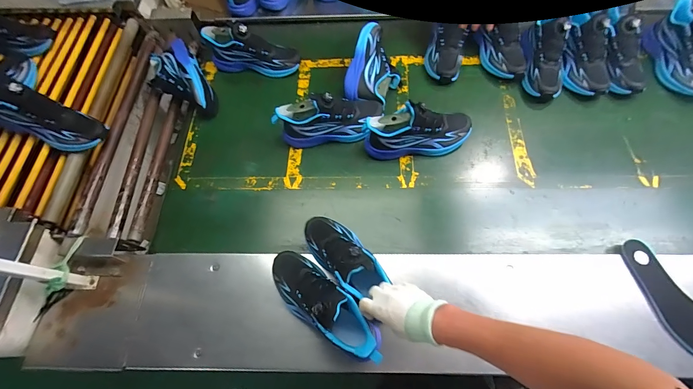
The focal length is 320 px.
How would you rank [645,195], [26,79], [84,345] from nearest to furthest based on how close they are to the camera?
[84,345]
[645,195]
[26,79]

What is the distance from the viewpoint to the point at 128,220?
0.824 m

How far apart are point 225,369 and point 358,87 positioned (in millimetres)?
754

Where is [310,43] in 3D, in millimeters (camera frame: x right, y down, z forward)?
(-124, -529, 1107)

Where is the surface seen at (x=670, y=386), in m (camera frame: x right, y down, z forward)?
(0.265, 0.157, 0.260)

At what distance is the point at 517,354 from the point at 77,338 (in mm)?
826

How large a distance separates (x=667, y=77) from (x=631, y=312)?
666 mm

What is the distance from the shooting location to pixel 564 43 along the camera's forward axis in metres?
0.876

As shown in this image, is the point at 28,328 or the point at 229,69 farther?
the point at 229,69

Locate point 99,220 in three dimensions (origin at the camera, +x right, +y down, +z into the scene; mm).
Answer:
(-689, 73, 885)

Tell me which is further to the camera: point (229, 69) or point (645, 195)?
point (229, 69)

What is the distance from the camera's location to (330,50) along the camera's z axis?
43.87 inches

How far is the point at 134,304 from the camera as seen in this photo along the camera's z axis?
0.699m

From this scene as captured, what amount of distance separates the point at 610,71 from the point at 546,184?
393mm

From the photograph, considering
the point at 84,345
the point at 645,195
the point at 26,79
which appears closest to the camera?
the point at 84,345

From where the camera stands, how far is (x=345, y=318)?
631mm

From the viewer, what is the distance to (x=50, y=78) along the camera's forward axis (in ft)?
3.016

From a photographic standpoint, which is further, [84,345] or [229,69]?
[229,69]

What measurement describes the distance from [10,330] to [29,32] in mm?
891

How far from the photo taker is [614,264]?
2.332 ft

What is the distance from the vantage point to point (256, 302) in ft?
2.277

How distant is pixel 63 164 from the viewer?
2.696 ft

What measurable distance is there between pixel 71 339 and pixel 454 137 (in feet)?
3.197
